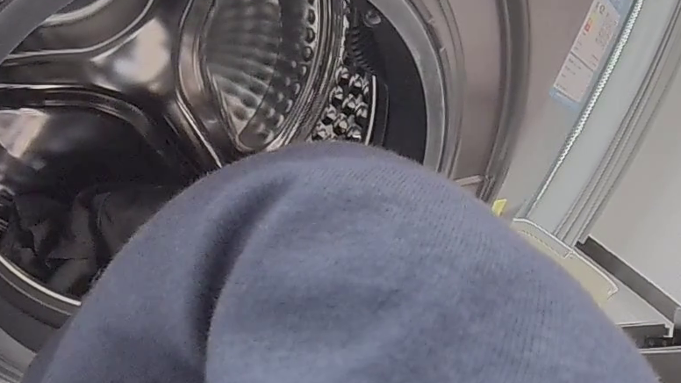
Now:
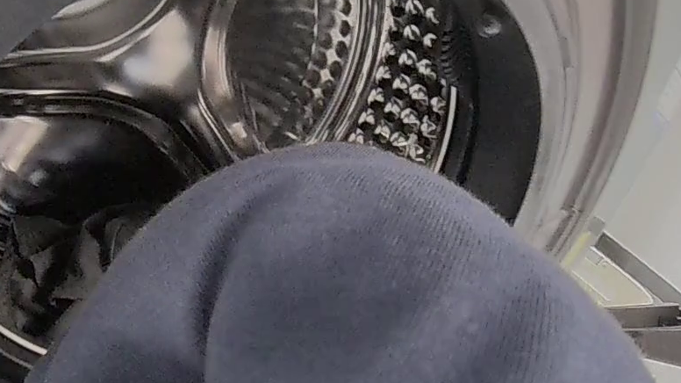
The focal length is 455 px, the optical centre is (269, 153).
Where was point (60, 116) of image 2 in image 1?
[58, 108]
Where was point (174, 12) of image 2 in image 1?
[154, 20]
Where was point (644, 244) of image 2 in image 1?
[625, 247]
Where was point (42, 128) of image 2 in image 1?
[42, 120]
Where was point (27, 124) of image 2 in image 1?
[30, 116]
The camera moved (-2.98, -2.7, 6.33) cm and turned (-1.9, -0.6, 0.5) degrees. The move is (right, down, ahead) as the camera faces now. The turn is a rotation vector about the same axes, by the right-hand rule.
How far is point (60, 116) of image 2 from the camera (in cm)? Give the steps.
In image 1: (58, 108)
Lens distortion: too large to triangulate
Depth by eye ≈ 39.5 cm
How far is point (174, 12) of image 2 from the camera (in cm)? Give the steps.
In image 1: (154, 20)
Lens distortion: small
Without the rotation = (154, 20) rotated by (1.9, 0.6, -0.5) degrees = (157, 5)
Shift in x = 157 - 174 = -17 px
Pixels from centre = 157 - 269 = -112 px
Depth = (focal length · move right - pixels from centre · move ahead) / shift = (455 · (-2.98) - (-112) · 6.33) / (-17) = (-1355.9 - (-708.96)) / (-17) = -646.94 / (-17) = 38.1 cm
